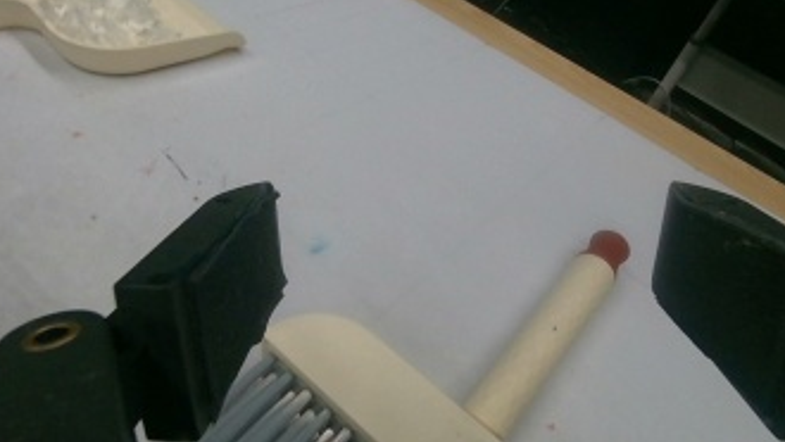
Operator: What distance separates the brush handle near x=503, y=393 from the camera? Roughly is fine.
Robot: I'd estimate 20 cm.
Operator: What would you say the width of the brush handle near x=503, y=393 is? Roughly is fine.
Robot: Around 2 cm across.
